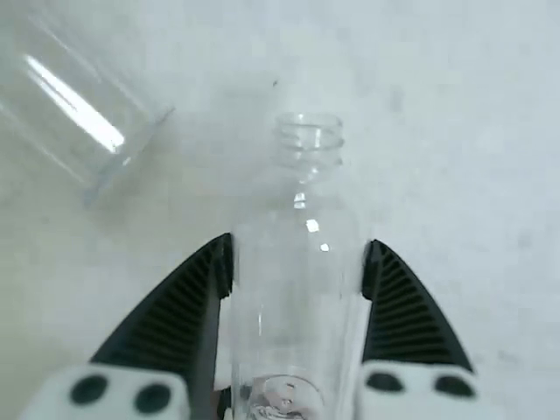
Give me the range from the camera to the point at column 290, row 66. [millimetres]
roughly 129 millimetres
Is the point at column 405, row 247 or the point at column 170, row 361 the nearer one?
the point at column 170, row 361
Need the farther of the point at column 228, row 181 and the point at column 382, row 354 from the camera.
the point at column 228, row 181
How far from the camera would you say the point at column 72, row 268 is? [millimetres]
roughly 164 millimetres
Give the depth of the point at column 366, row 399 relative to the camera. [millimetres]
roughly 72 millimetres
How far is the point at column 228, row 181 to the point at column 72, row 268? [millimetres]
roughly 78 millimetres
